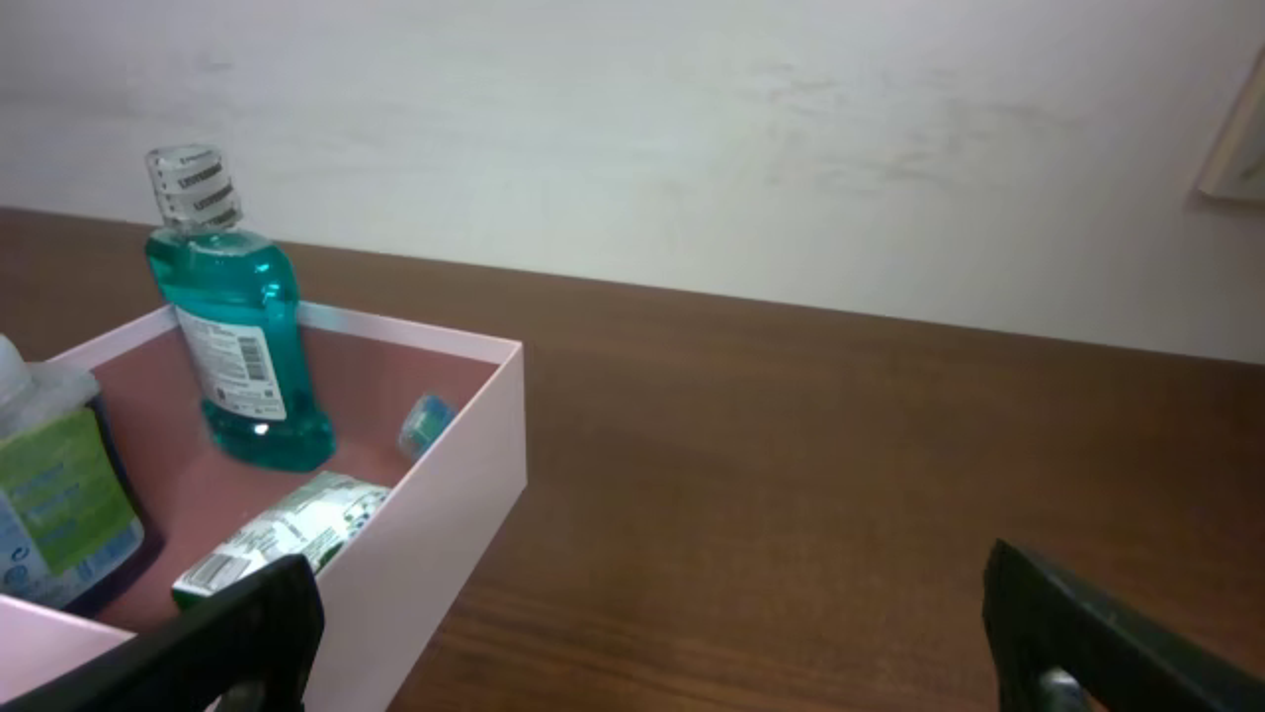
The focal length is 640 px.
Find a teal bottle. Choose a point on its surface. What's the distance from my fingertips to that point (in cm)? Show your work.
Where the fingertips would meet: at (625, 589), depth ≈ 9.5 cm
Teal bottle: at (226, 279), depth ≈ 30.2 cm
Forward = object depth - fingertip depth = 30.2 - 9.5 = 20.7 cm
Right of the fingertips ≈ -19.0 cm
Down from the fingertips ≈ -7.0 cm
Distance = √(forward² + right² + down²) = √(20.7² + (-19.0)² + (-7.0)²) = 29.0 cm
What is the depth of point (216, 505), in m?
0.338
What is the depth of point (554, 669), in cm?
26.9
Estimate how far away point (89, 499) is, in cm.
26.6
